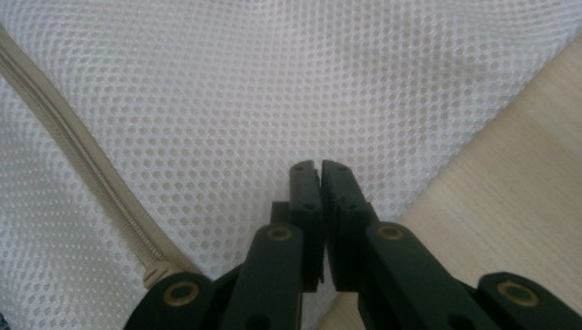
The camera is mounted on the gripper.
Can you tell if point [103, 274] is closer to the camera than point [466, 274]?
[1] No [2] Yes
2
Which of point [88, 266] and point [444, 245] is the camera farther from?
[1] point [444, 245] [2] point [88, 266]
1
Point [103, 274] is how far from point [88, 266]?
6 mm
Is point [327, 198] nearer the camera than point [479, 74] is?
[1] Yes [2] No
1
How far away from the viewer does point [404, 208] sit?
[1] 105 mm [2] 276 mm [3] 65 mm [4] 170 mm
1
